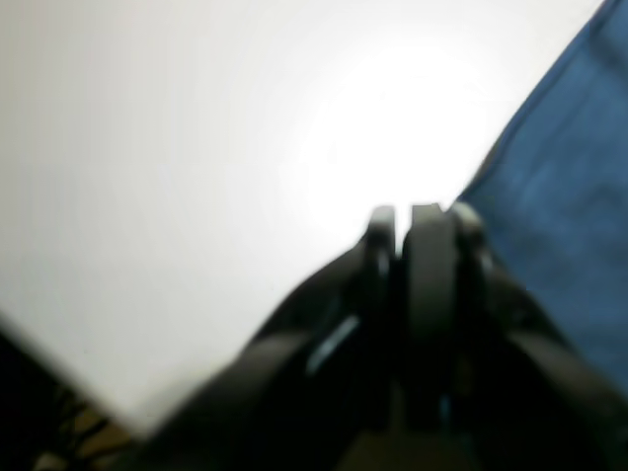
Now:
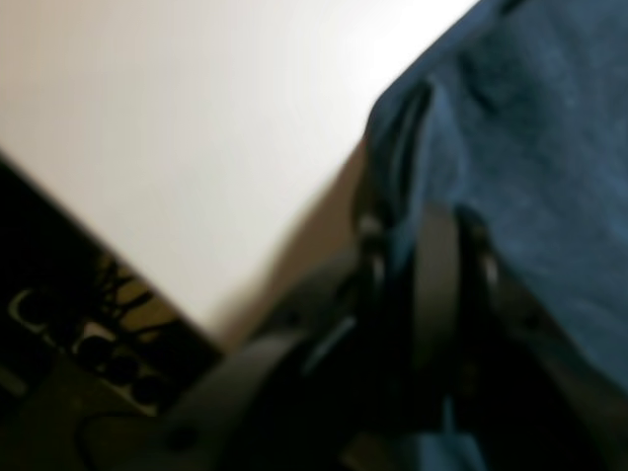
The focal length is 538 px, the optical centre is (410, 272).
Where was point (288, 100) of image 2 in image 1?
[137, 197]
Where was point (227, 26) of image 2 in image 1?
[89, 151]
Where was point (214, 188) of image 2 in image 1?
[79, 263]
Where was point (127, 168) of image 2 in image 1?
[11, 254]
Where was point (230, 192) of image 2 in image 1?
[92, 265]
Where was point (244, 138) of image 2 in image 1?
[102, 227]
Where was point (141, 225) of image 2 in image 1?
[21, 294]
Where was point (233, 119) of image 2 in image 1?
[94, 214]
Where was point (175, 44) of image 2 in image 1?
[49, 167]
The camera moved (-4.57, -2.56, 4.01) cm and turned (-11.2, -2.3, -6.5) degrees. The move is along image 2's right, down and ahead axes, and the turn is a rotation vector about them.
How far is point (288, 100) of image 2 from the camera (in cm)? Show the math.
Same point in image 1: (137, 197)
Lens distortion: small
Corrected for the turn = (137, 197) rotated by (11.2, 2.3, 6.5) degrees = (167, 57)
Shift in x = 167 - 288 = -121 px
Pixels from centre = 167 - 410 = -243 px
Depth = (focal length · move right - pixels from centre · move ahead) / shift = (538 · (-4.57) - (-243) · 4.01) / (-121) = (-2458.66 - (-974.43)) / (-121) = -1484.23 / (-121) = 12.3 cm
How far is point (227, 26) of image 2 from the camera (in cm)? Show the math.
Same point in image 1: (89, 151)
Lens distortion: small
Corrected for the turn = (89, 151) rotated by (11.2, 2.3, 6.5) degrees = (118, 1)
Shift in x = 118 - 227 = -109 px
Pixels from centre = 118 - 410 = -292 px
Depth = (focal length · move right - pixels from centre · move ahead) / shift = (538 · (-4.57) - (-292) · 4.01) / (-109) = (-2458.66 - (-1170.92)) / (-109) = -1287.74 / (-109) = 11.8 cm
